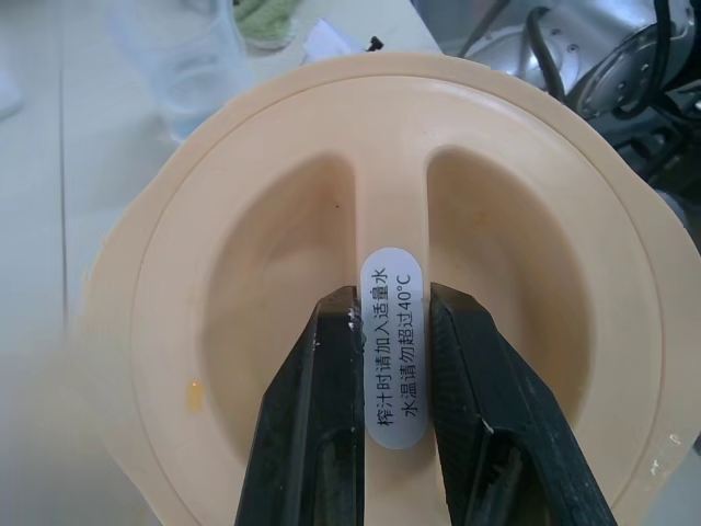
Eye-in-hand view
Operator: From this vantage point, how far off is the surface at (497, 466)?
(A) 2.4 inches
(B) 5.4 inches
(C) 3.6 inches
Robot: A
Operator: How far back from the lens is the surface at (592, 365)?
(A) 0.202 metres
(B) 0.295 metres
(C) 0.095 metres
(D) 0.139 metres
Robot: C
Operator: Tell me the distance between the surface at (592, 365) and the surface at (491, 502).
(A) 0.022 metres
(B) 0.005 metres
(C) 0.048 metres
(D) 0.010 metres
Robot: C
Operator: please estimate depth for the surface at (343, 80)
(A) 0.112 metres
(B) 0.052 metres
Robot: A
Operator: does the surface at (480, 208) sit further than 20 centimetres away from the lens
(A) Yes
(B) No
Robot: B
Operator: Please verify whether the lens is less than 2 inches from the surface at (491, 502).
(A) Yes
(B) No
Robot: B
